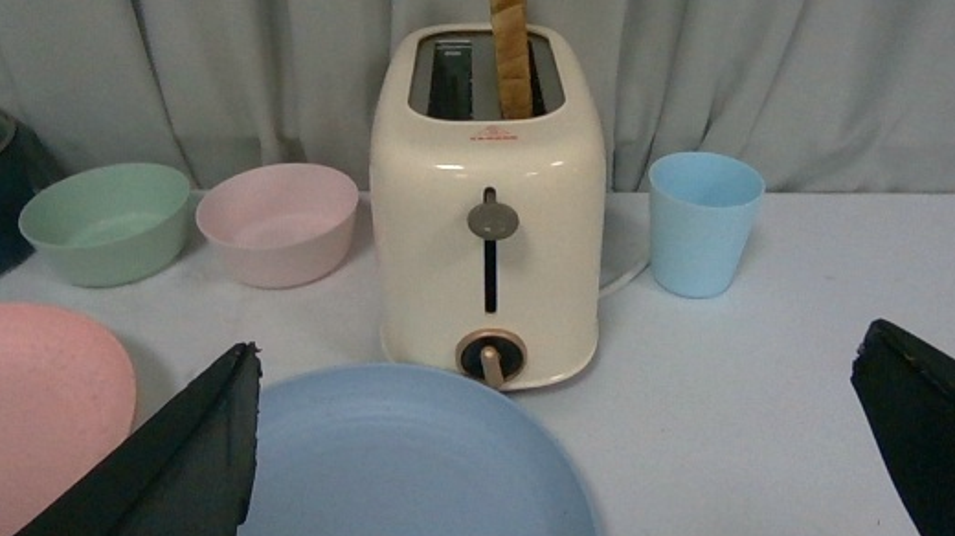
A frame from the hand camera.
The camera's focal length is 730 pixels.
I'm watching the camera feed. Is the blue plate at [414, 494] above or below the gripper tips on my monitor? Below
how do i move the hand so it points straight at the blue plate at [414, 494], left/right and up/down Left: 3.7 cm, then down: 25.3 cm
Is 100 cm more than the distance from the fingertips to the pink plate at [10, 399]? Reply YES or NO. YES
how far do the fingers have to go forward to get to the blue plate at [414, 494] 16.5 cm
